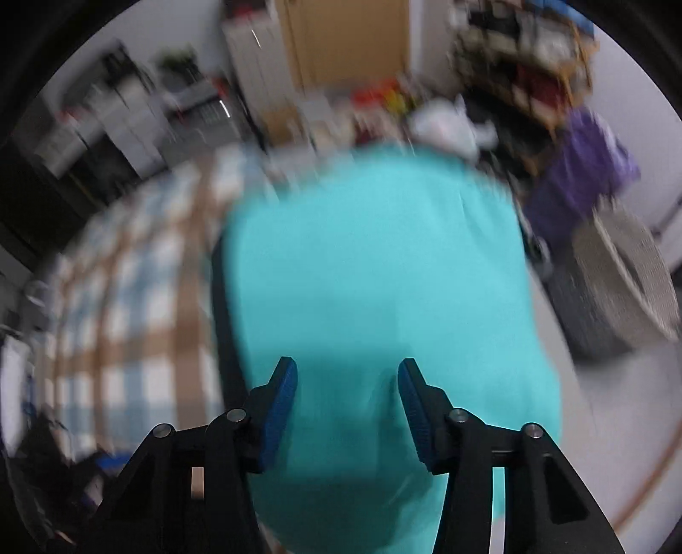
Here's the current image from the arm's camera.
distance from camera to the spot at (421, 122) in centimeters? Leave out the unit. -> 84.5
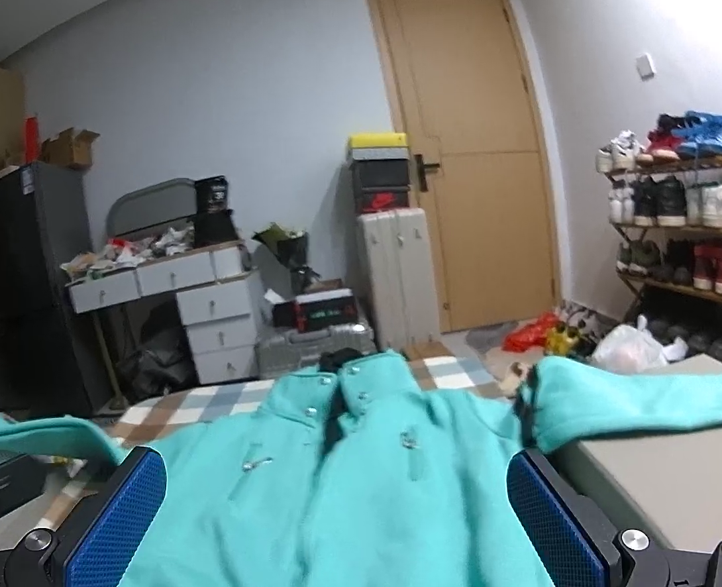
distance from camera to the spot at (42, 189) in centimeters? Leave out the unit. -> 149.1
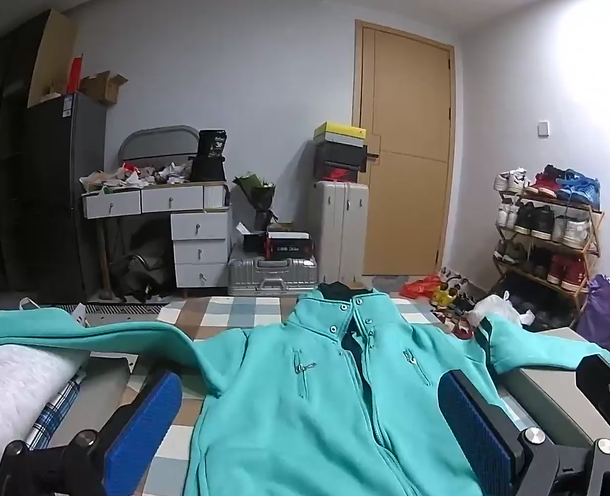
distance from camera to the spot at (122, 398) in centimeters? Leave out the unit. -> 34.4
